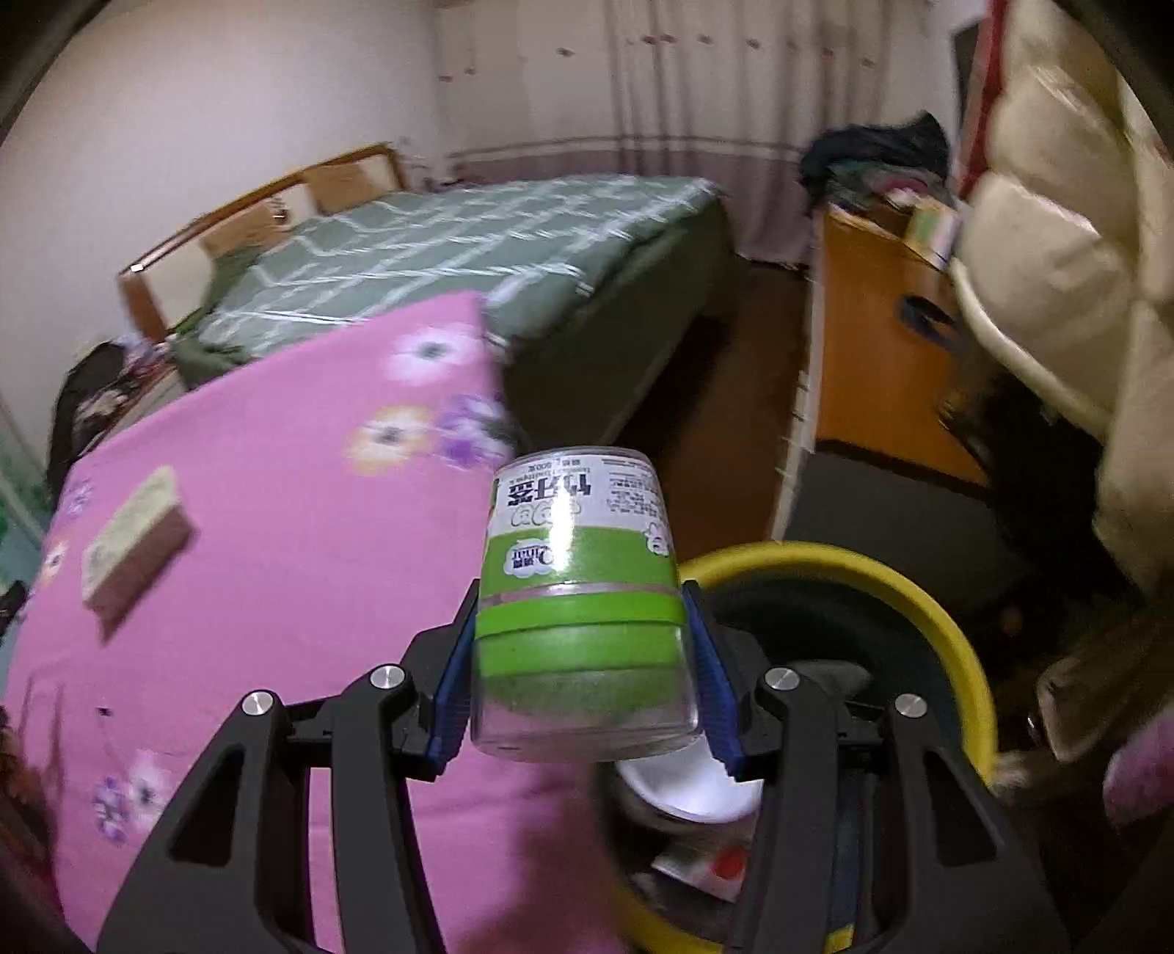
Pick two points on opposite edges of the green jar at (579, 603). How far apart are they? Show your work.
Real size ≈ 4.3 cm
Opposite edges: (478, 603), (682, 603)
Size in the image = 682 − 478 = 204 px
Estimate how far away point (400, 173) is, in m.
2.330
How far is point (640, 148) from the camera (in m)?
2.220
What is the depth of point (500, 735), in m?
0.076
